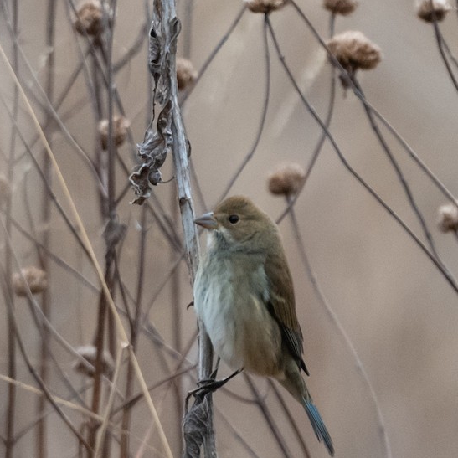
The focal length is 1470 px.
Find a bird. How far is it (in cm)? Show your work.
Location: (253, 301)
Edges: (218, 205), (329, 454)
Apparent size = √((329 − 218)² + (454 − 205)²) = 273 px
Real size ≈ 12.8 cm
Distance = focal length × real size / apparent size = 1470 × 12.8 / 273 = 68.9 cm
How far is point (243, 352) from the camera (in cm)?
68.5
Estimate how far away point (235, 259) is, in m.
0.699
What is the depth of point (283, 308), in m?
0.709
